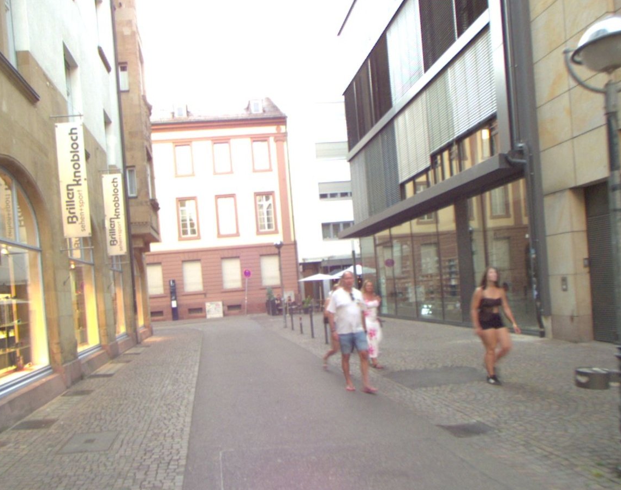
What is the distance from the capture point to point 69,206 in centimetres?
888

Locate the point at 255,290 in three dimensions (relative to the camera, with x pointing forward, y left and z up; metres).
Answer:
(34.44, 4.14, -3.27)

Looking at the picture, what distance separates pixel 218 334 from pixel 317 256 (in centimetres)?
1607

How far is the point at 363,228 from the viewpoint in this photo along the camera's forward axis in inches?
840

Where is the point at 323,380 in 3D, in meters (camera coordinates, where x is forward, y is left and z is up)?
(9.08, -0.19, -2.53)

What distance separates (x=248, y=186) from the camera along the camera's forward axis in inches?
1381

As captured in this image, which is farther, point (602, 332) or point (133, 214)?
point (133, 214)

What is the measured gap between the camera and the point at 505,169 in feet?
38.4

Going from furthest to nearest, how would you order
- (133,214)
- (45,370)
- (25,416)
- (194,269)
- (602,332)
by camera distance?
(194,269)
(133,214)
(602,332)
(45,370)
(25,416)

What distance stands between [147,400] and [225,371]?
296cm

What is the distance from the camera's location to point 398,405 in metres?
7.10

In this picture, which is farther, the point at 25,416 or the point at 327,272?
the point at 327,272

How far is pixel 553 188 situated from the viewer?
1111 centimetres

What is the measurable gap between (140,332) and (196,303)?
57.4ft

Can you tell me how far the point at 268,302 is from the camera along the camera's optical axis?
3465 cm

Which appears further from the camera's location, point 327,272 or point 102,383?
point 327,272

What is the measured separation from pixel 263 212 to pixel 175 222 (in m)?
6.21

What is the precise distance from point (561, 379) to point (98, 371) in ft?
29.9

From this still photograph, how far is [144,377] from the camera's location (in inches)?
386

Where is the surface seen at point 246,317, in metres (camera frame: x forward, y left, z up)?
(31.30, 4.29, -4.70)

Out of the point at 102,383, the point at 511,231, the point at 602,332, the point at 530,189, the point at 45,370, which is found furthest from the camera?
the point at 511,231

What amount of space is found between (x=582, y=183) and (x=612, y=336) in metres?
2.97

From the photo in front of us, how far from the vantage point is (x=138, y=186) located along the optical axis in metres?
17.3
